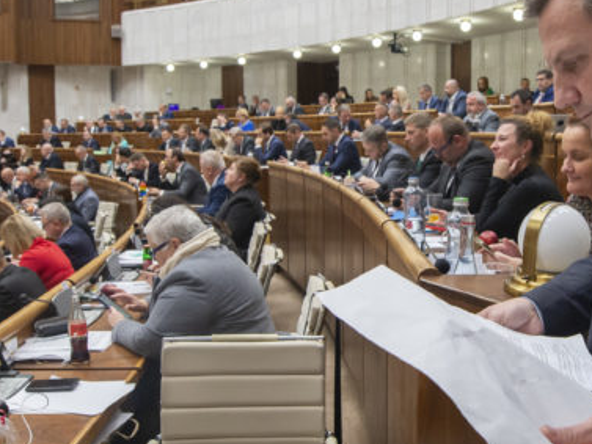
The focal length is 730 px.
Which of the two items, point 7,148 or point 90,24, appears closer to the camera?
point 7,148

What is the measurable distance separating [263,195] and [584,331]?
9.79 meters

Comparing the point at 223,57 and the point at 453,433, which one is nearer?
the point at 453,433

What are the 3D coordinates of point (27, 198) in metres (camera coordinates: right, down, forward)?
(-4.47, -0.39, 12.78)

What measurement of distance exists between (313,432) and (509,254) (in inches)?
40.9

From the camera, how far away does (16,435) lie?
2460mm

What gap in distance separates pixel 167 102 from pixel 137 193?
13.1 m

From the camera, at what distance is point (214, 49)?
2149 cm

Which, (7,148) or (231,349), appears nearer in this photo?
(231,349)

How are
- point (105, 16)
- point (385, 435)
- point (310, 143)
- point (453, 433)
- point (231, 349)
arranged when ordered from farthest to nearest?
point (105, 16) > point (310, 143) > point (385, 435) > point (231, 349) > point (453, 433)

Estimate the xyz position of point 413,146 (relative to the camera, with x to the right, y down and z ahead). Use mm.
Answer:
(1047, -665, 6345)

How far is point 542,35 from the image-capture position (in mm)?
1093

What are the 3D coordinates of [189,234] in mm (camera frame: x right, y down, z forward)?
(-527, 65, 3725)

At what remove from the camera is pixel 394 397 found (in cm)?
285

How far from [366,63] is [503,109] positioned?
31.2 ft

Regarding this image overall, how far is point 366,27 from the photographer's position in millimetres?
16219

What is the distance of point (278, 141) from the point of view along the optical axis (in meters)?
11.1

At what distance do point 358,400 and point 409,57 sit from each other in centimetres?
1442

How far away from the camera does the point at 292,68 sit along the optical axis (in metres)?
22.1

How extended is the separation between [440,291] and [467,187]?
279cm

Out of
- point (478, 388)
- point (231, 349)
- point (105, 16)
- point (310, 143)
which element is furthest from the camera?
point (105, 16)

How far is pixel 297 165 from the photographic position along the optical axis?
341 inches

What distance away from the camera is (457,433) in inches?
81.5
